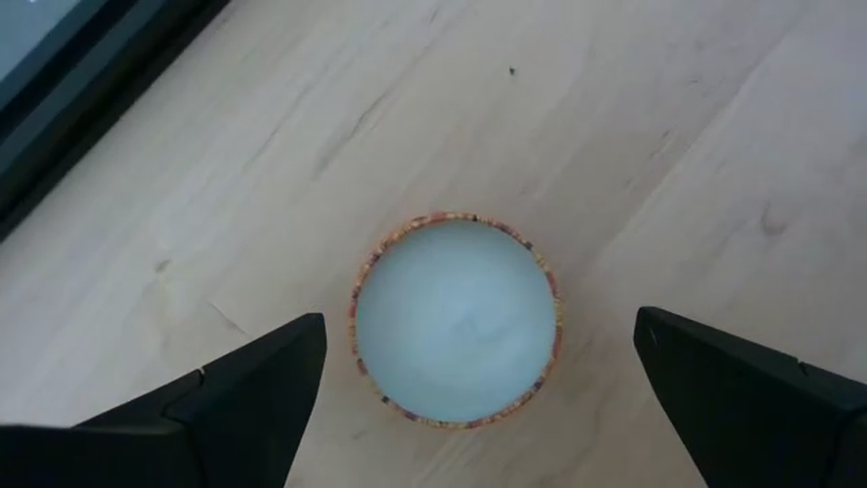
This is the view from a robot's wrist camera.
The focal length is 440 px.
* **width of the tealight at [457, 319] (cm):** 5.8
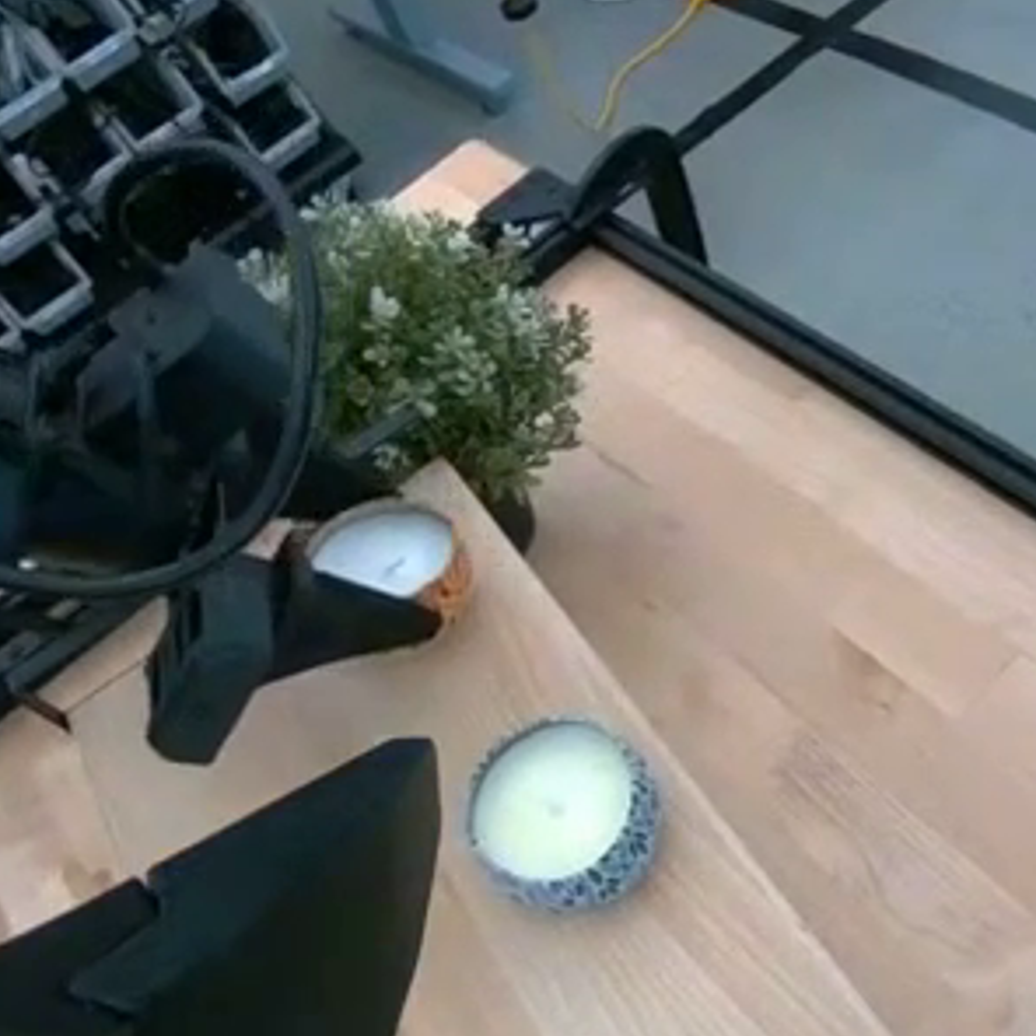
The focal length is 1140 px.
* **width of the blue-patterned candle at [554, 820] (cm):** 6.4
